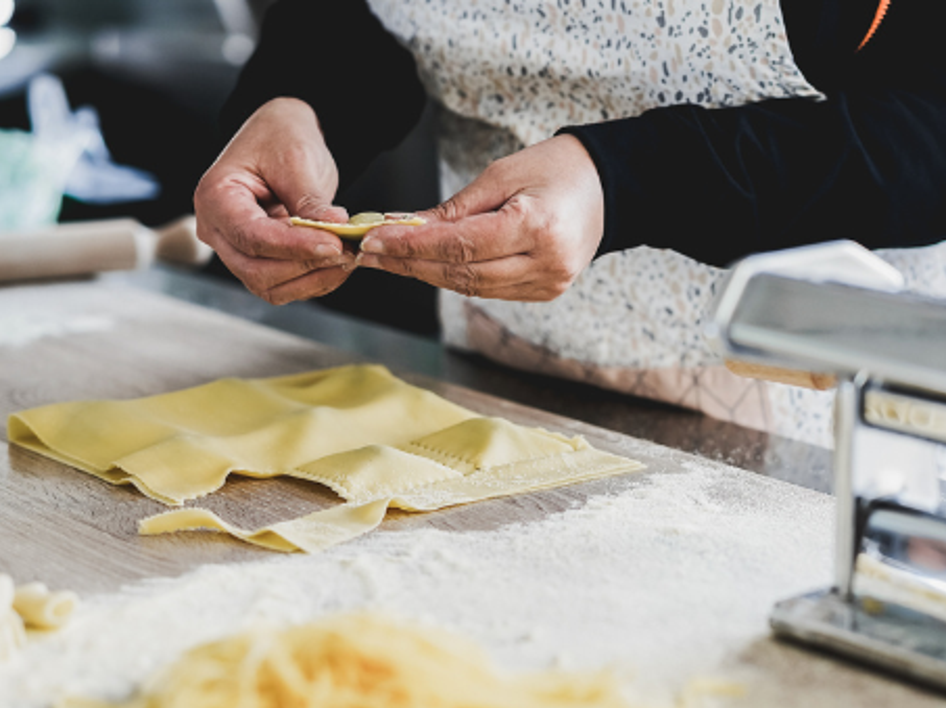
Q1. What is the distance between the camera and the plastic bag at pixel column 15, row 174? Give it in inches. Digits only.
A1. 72.2

Q2. What is the distance between the camera and the ravioli piece at pixel column 362, row 222? Give it in inches. Digits only.
A2. 43.3

Q3. What is the distance between the camera and the dough scraps at pixel column 316, row 447? Give it in inches. Digits only.
A3. 43.4

Q4. What size is the ravioli piece at pixel column 362, row 222 along its longest edge? Give it in inches. Digits only.
A4. 2.8

